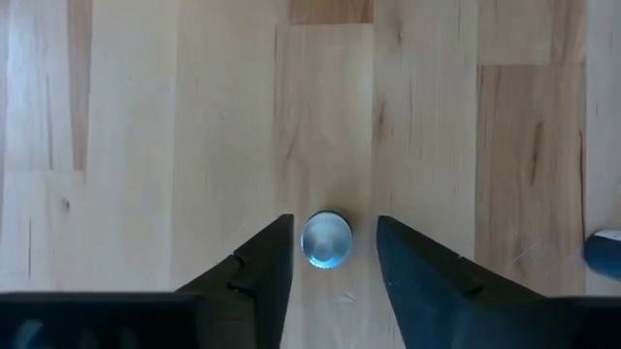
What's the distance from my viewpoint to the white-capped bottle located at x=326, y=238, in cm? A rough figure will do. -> 10 centimeters
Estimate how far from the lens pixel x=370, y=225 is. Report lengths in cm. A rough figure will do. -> 14 centimeters
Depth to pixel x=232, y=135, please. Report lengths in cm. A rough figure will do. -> 14 centimeters
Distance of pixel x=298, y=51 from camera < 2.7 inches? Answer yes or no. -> no
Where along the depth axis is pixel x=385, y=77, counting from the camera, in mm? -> 139 millimeters
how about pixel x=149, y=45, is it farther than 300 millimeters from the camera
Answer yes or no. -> no
